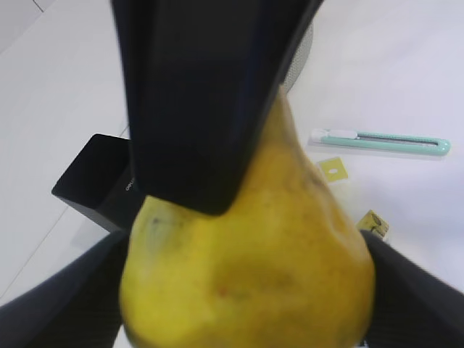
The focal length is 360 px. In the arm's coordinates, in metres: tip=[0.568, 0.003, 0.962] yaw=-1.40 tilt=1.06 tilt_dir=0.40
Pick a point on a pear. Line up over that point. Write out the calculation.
Pear: pixel (246, 275)
Going straight down, the gripper lands at: (239, 256)
Gap right in the picture ≈ 0.017 m
Gap up in the picture ≈ -0.021 m
Picture right, in the arm's axes = (cos(yaw), sin(yaw)) = (cos(-1.40), sin(-1.40)) = (0.170, -0.985)
Picture up, in the arm's axes = (-sin(yaw), cos(yaw)) = (0.985, 0.170)
Move = gap right × picture right + gap up × picture up = 0.017 × (0.170, -0.985) + (-0.021) × (0.985, 0.170) = (-0.018, -0.020) m
New position = tip + move = (0.568, 0.003) + (-0.018, -0.020) = (0.550, -0.017) m
Distance to move = √((-0.018)² + (-0.020)²) = 0.027 m
Lined up already (within 0.02 m)? 0.027 ≥ 0.02, so no
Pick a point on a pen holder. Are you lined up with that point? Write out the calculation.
Pen holder: pixel (98, 182)
Going straight down, the gripper lands at: (239, 256)
Gap right in the picture ≈ -0.175 m
Gap up in the picture ≈ 0.136 m
Picture right, in the arm's axes = (cos(yaw), sin(yaw)) = (cos(-1.40), sin(-1.40)) = (0.170, -0.985)
Picture up, in the arm's axes = (-sin(yaw), cos(yaw)) = (0.985, 0.170)
Move = gap right × picture right + gap up × picture up = -0.175 × (0.170, -0.985) + 0.136 × (0.985, 0.170) = (0.104, 0.195) m
New position = tip + move = (0.568, 0.003) + (0.104, 0.195) = (0.672, 0.198) m
Distance to move = √(0.104² + 0.195²) = 0.221 m
Lined up (within 0.02 m)? 0.221 ≥ 0.02, so no
